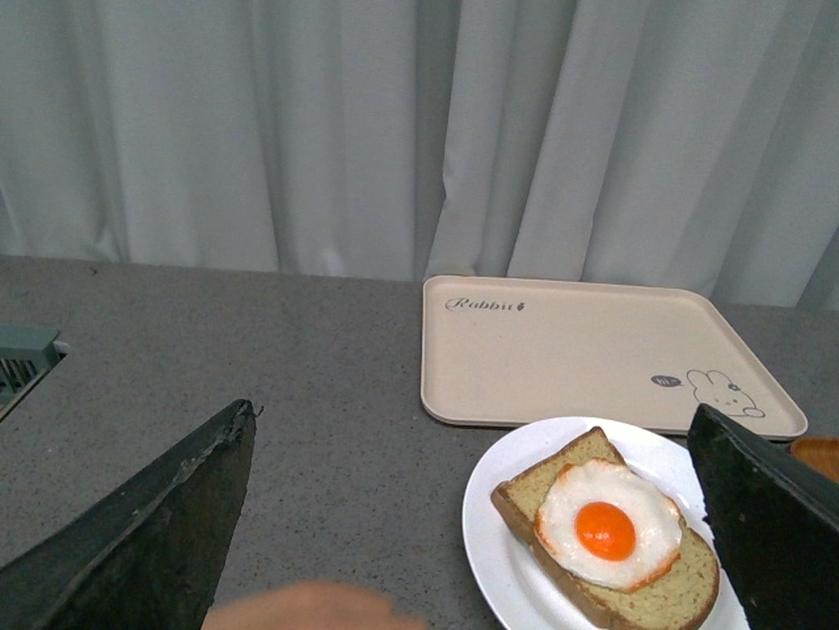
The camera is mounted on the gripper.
### The plate @ (519,593), left or right of the fingertips, and how much? Round it. Don't use digits.
Right: six centimetres.

